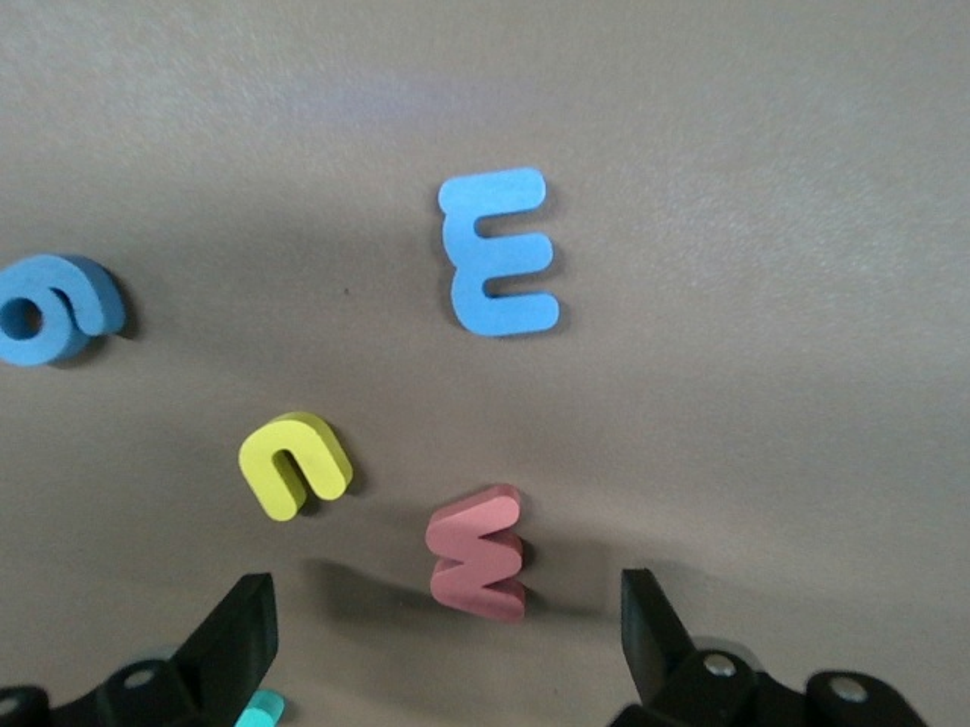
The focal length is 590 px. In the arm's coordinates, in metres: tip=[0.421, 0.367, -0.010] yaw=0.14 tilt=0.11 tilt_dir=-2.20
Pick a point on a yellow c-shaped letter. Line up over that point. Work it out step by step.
Yellow c-shaped letter: at (300, 435)
Where the gripper would land: (449, 579)
Error right in the image ~ -0.034 m
Error up in the image ~ 0.045 m
Image right, in the arm's axes = (cos(yaw), sin(yaw)) = (cos(0.14), sin(0.14)) = (0.990, 0.140)
Image up, in the arm's axes = (-sin(yaw), cos(yaw)) = (-0.140, 0.990)
Move = error right * image right + error up * image up = -0.034 * (0.990, 0.140) + 0.045 * (-0.140, 0.990) = (-0.040, 0.040) m
New position = tip + move = (0.421, 0.367) + (-0.040, 0.040) = (0.381, 0.407) m
Length of the move = sqrt((-0.040)**2 + 0.040**2) = 0.057 m
Already lined up (within 0.02 m)? 0.057 >= 0.02, so no
